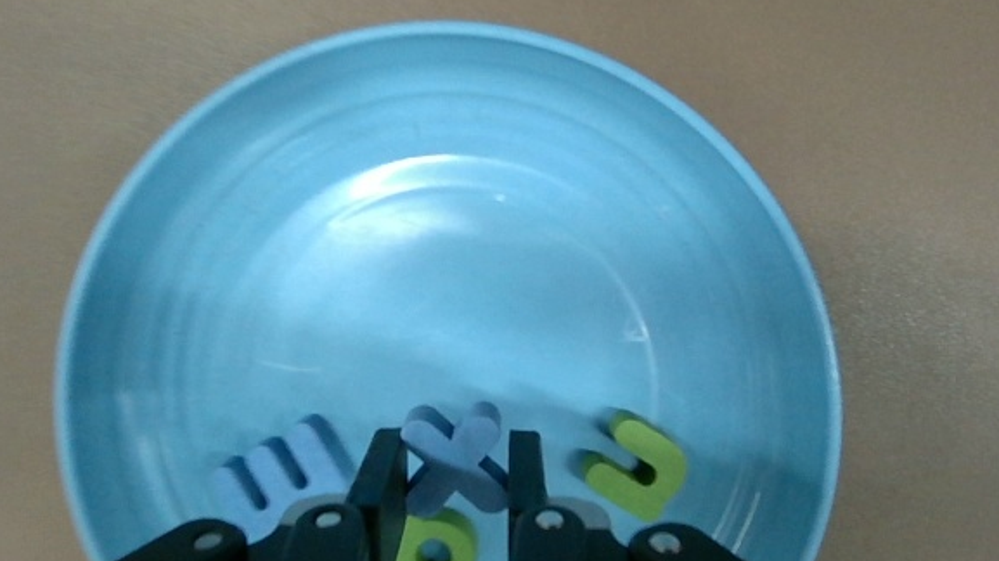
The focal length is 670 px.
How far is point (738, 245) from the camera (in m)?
0.170
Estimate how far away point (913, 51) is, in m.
0.184
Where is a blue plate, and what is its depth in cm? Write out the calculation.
Pixel: (451, 217)
Edge pixels: (75, 285), (824, 314)
Apparent span = √((824 - 75)² + (314 - 285)²) = 750 px
True span ≈ 18.8 cm
Depth = focal length · true span / apparent span = 670 · 18.8 / 750 = 16.8 cm
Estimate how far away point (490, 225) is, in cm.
18.5
